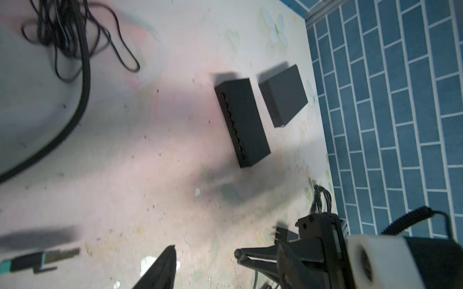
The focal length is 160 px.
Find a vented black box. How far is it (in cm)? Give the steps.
Pixel: (282, 97)
Opposite edges: (277, 74), (293, 117)
Span in the image = sqrt((293 - 277)^2 + (117 - 74)^2) = 46 px
True span ≈ 10.2 cm
Distance from the camera = focal length * true span / span in the image = 160 * 10.2 / 46 = 35.5 cm
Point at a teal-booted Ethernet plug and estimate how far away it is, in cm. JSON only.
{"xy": [47, 258], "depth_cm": 13.1}
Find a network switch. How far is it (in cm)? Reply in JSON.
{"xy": [246, 120], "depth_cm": 28.6}
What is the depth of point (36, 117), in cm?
14.6
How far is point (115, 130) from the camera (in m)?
0.182
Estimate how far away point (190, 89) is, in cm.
24.9
